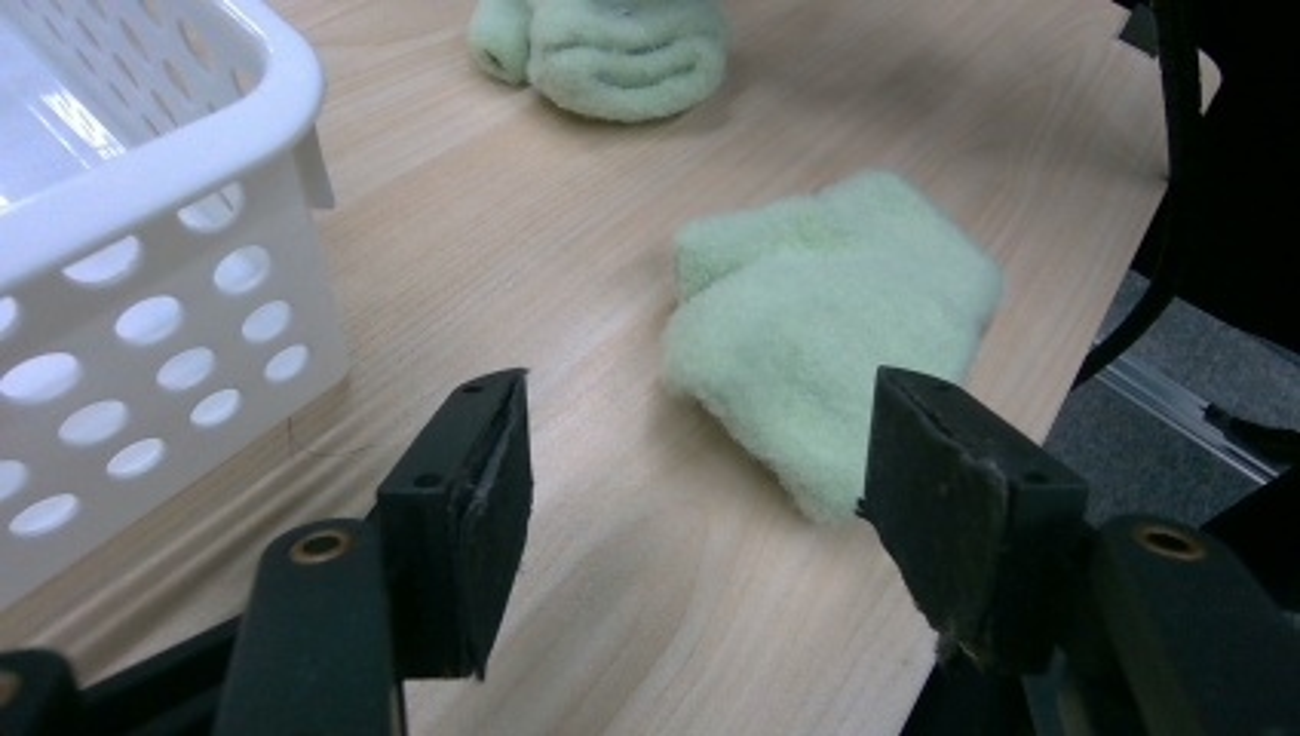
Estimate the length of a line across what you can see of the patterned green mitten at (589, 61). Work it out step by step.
True size ≈ 8.3 cm
Edge pixels: (476, 61), (725, 61)
Size in the image = 725 - 476 = 249 px
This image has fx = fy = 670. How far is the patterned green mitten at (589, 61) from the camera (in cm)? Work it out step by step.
Depth = focal length × true size / size in the image = 670 × 8.3 / 249 = 22.3 cm
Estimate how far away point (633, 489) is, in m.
0.16
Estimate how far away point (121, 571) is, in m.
0.13
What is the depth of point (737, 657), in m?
0.14
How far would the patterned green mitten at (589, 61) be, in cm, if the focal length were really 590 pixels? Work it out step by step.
Depth = focal length × true size / size in the image = 590 × 8.3 / 249 = 19.7 cm
